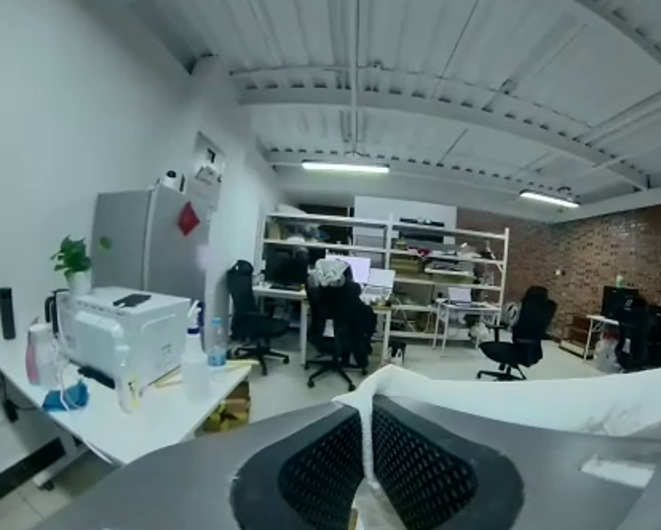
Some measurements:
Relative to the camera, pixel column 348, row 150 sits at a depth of 3.43 m.
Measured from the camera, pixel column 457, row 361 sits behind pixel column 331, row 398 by 0.79 m.
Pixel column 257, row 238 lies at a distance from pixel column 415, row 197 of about 2.68 m.
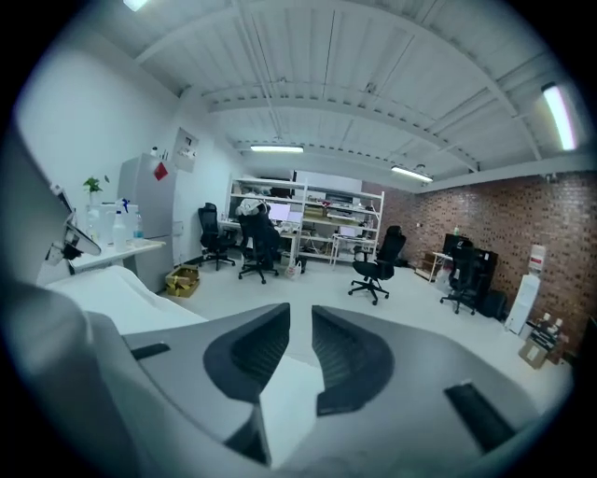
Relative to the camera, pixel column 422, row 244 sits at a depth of 3.32 m.
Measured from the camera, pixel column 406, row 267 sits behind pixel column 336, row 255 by 0.72 m.
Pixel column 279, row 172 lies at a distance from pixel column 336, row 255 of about 3.50 m.
